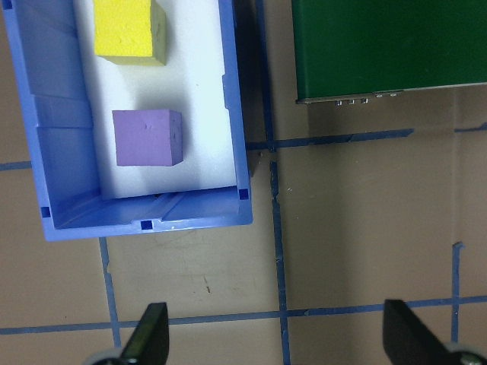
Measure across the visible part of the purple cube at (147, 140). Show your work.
Actual size ~ 5.8 cm
Edges: (147, 109), (148, 165)
Apparent size = sqrt((148 - 147)**2 + (165 - 109)**2) = 56 px
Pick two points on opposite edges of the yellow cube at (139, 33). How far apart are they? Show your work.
Actual size ~ 7.5 cm
Edges: (94, 33), (165, 33)
Apparent size = 165 - 94 = 71 px
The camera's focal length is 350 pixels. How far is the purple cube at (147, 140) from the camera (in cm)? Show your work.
Distance = focal length * actual size / apparent size = 350 * 5.8 / 56 = 36.2 cm
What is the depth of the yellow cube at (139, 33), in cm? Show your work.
Distance = focal length * actual size / apparent size = 350 * 7.5 / 71 = 37.0 cm
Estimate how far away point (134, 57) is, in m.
0.362
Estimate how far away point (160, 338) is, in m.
0.130
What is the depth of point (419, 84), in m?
0.371
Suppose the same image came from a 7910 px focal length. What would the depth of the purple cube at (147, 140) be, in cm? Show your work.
Distance = focal length * actual size / apparent size = 7910 * 5.8 / 56 = 819.2 cm
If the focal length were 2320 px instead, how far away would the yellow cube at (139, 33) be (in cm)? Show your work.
Distance = focal length * actual size / apparent size = 2320 * 7.5 / 71 = 245.1 cm
